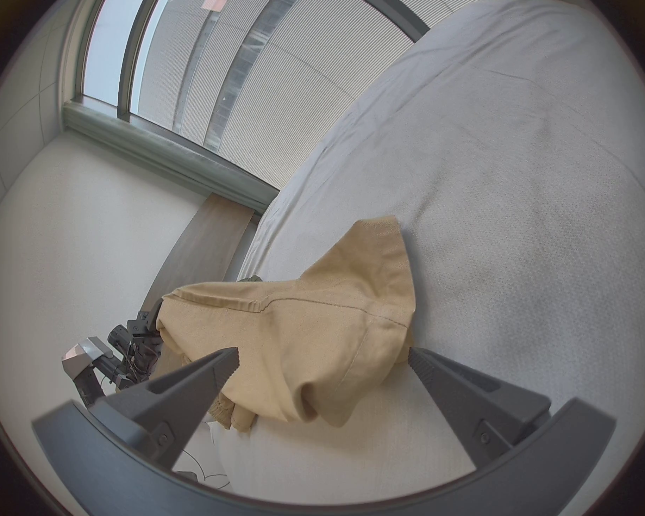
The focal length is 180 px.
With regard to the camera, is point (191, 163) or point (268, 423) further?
point (191, 163)

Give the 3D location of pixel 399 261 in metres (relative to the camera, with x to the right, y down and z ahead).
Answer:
(0.057, 0.002, 0.128)

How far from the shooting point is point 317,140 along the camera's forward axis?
1.089m

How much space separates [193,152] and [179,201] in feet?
1.312

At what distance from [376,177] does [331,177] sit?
20.6 cm

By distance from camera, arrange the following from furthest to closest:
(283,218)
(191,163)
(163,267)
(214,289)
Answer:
(191,163) → (163,267) → (283,218) → (214,289)

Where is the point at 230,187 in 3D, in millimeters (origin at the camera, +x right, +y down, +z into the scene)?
(-699, -529, 1238)

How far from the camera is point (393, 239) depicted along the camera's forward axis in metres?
0.136

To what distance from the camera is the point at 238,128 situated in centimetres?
103.5

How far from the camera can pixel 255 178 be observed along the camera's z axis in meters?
1.309

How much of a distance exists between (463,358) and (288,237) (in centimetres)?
48.0

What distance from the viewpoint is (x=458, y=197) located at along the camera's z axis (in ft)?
0.416

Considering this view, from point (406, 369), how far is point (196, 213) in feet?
4.880

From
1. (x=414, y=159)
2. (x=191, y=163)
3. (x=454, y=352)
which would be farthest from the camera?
(x=191, y=163)

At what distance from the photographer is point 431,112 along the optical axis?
0.655ft

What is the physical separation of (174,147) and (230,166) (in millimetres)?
454

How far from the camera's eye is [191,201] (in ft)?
4.064

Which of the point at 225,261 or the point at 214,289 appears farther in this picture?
the point at 225,261

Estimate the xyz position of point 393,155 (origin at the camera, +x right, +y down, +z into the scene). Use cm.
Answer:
(10.5, -15.2, 23.9)

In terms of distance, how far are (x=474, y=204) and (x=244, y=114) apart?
1.398 meters

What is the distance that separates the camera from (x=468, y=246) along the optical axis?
0.107 m

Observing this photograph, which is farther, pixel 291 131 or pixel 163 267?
pixel 291 131

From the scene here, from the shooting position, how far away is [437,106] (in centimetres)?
19.1
